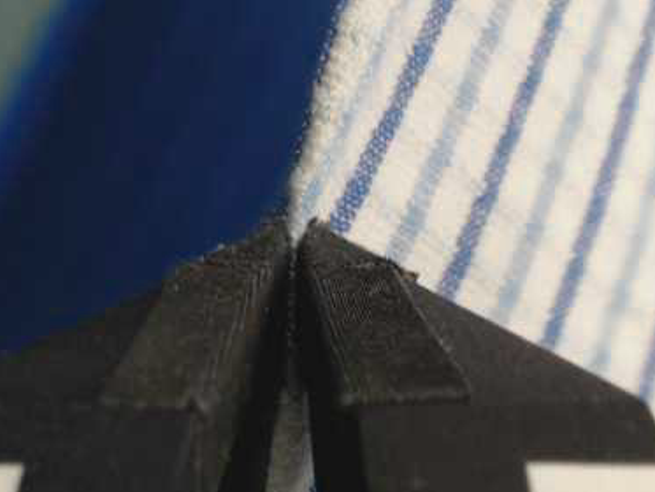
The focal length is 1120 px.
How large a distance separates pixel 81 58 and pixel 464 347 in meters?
0.240

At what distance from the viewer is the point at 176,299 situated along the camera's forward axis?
125 mm

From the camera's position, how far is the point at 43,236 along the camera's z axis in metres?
0.305

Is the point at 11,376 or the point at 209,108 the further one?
the point at 209,108

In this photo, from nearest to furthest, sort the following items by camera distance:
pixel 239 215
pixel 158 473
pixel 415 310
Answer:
pixel 158 473, pixel 415 310, pixel 239 215

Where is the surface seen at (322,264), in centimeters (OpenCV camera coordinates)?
(-0.1, 0.2, 13.9)

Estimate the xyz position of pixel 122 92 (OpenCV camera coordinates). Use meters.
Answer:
(-0.059, -0.044, 0.319)

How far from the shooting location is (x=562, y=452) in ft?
0.296

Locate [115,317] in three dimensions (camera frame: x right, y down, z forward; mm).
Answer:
(-23, 8, 120)

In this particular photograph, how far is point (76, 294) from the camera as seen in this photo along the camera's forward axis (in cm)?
29.8

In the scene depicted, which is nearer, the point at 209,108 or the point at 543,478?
the point at 543,478

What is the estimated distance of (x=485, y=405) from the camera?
96mm

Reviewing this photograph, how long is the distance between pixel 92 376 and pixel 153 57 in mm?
234

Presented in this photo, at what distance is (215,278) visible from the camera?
0.133 metres

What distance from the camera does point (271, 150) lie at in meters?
0.306

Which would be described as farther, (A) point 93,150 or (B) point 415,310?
(A) point 93,150

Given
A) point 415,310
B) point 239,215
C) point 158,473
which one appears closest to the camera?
point 158,473

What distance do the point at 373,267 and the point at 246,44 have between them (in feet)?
0.631

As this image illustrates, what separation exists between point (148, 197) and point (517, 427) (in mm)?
223

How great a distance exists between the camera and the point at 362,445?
0.294ft

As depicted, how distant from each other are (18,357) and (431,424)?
4.0cm

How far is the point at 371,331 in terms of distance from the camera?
11.4 cm

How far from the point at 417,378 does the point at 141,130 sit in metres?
0.224
